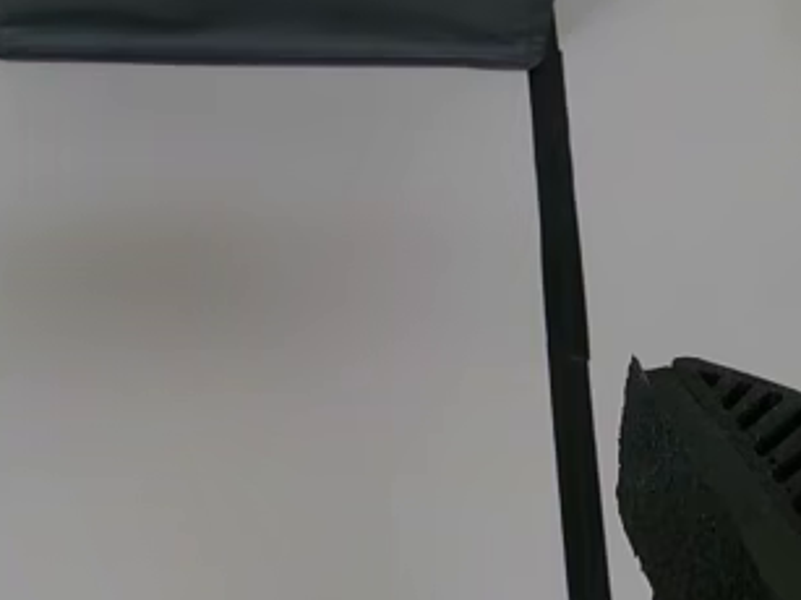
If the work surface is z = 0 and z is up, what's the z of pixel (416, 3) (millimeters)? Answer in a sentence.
Relative to the work surface, the height of pixel (416, 3) is 37 millimetres.
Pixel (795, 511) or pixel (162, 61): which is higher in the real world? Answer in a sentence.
The one that's higher is pixel (795, 511).
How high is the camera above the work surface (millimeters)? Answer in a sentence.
The lens's height over the work surface is 434 millimetres.
